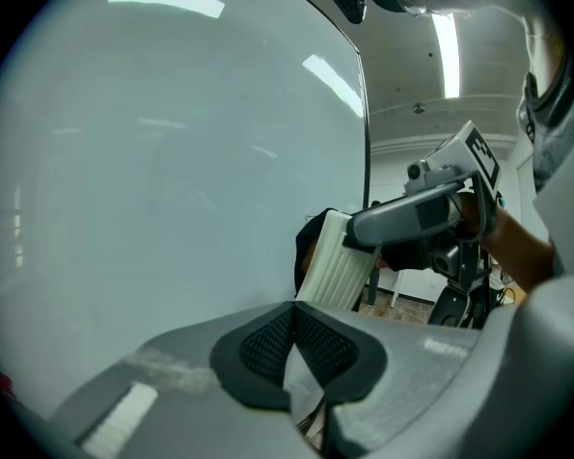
Of pixel column 278, row 285 and pixel column 323, row 125, the more distant from the viewpoint is pixel column 323, row 125.
From the viewpoint of this photo, pixel column 208, row 199 is 11.1 centimetres away.
For pixel column 280, row 286 versus pixel column 262, row 117, the deeper object is pixel column 280, row 286.
The range from the camera to pixel column 287, row 235 is 17.3 centimetres.
Pixel column 208, row 199 and pixel column 345, row 287 sit about 13.6 centimetres from each other.
The depth at pixel column 345, row 287 is 11.3 centimetres.
